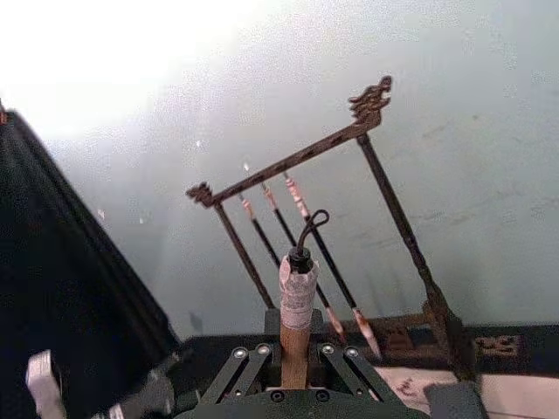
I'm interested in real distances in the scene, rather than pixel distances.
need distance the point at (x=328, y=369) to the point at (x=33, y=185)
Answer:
1.13 m.
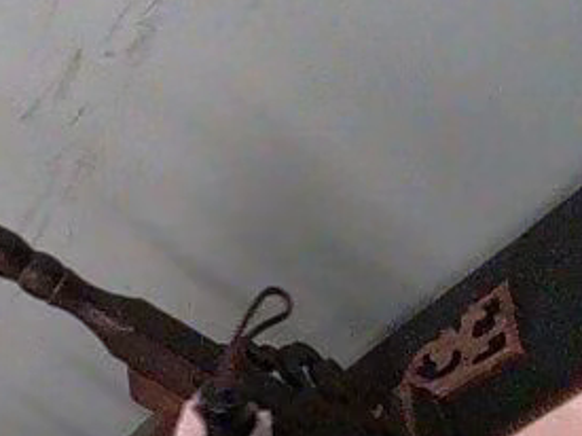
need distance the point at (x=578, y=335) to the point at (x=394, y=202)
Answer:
0.09 m.
